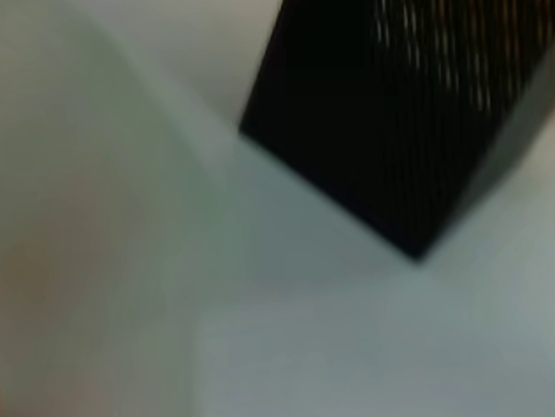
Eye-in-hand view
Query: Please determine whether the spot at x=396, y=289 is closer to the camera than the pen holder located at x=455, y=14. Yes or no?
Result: no
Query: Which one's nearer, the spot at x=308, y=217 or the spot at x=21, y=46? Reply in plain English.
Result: Of the spot at x=308, y=217 and the spot at x=21, y=46, the lower depth value goes to the spot at x=21, y=46.
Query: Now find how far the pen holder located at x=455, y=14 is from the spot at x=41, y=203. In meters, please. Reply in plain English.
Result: The spot at x=41, y=203 and the pen holder located at x=455, y=14 are 0.110 metres apart.
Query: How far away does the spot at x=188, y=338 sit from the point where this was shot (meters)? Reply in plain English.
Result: The z-distance from the camera to the spot at x=188, y=338 is 0.212 metres.
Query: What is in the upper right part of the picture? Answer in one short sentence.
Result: It is a black, box-like object with rows of small slots or holes, possibly a mesh pen holder.
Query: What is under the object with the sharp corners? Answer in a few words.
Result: A pale, whitish surface
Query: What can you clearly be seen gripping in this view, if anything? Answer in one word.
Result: Nothing
